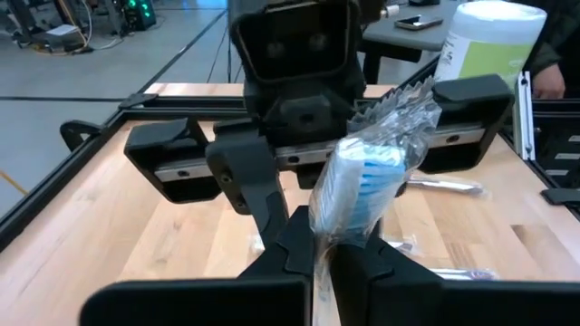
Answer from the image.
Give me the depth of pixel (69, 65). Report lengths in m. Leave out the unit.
3.161

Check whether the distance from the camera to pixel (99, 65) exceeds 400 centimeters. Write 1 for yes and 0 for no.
0

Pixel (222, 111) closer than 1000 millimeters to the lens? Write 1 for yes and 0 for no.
1

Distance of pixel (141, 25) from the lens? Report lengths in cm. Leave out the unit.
404.2

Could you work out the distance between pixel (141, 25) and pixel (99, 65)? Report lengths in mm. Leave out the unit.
1235

